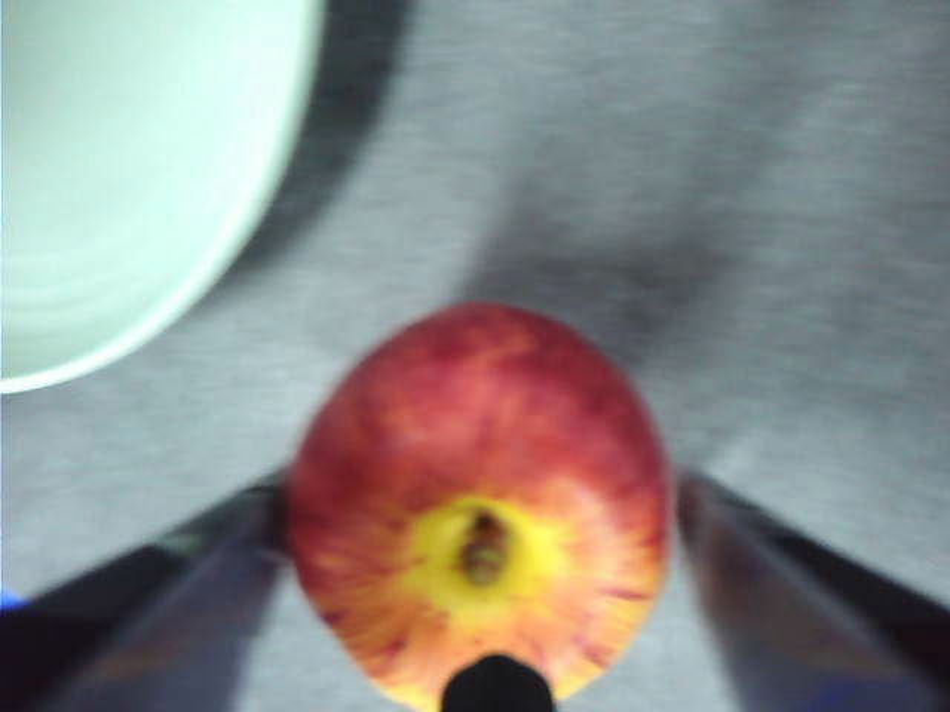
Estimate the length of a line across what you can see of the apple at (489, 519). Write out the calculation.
Actual span ≈ 6.3 cm
Edge pixels: (366, 357), (603, 669)
Apparent span = sqrt((603 - 366)^2 + (669 - 357)^2) = 392 px
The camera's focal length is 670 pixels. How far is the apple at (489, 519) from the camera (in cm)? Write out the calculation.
Distance = focal length * actual span / apparent span = 670 * 6.3 / 392 = 10.8 cm
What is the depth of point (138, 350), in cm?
18.1
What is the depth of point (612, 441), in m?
0.102
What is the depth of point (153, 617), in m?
0.084
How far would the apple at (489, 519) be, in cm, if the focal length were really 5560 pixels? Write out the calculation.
Distance = focal length * actual span / apparent span = 5560 * 6.3 / 392 = 89.4 cm
